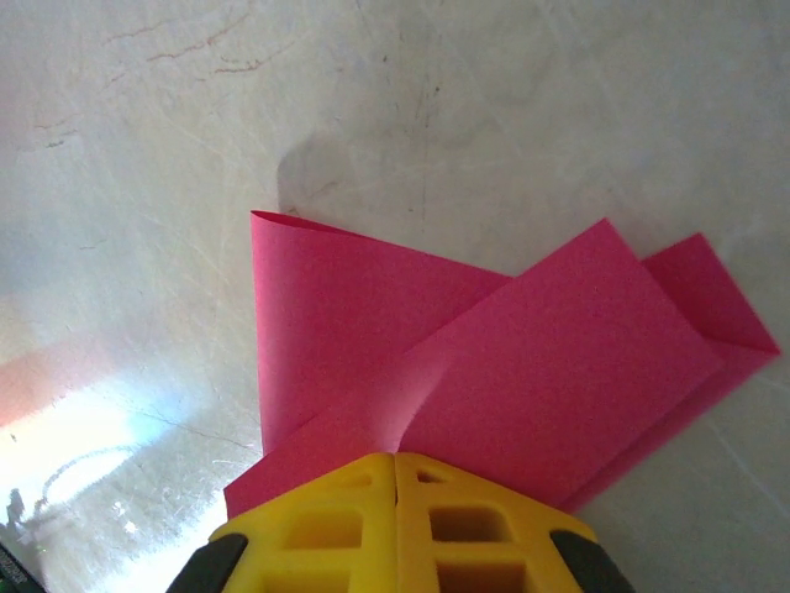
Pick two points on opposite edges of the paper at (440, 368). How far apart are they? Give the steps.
True size ≈ 8.1 cm
Edge pixels: (259, 364), (746, 377)
Size in the image = √((746 - 259)² + (377 - 364)²) = 487 px
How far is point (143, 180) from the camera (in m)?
0.11
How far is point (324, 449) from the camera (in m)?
0.10
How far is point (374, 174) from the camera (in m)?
0.07
